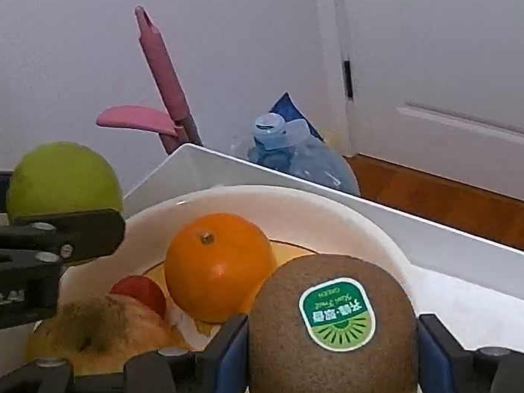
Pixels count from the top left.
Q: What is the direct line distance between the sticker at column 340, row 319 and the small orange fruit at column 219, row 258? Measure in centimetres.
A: 16 cm
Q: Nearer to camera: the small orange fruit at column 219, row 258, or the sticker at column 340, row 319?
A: the sticker
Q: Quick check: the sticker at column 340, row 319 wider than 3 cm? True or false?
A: false
